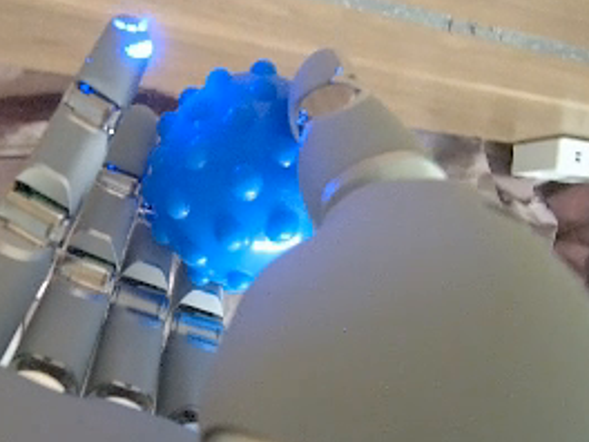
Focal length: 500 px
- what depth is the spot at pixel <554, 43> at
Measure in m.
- about 0.508 m
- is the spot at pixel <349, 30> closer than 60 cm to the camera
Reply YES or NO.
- YES
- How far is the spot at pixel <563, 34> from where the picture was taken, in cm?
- about 48.9 cm
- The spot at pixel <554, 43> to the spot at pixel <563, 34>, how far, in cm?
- about 1.9 cm
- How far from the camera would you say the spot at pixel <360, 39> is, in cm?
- about 47.6 cm
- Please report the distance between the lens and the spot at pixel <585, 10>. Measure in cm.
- about 44.9 cm
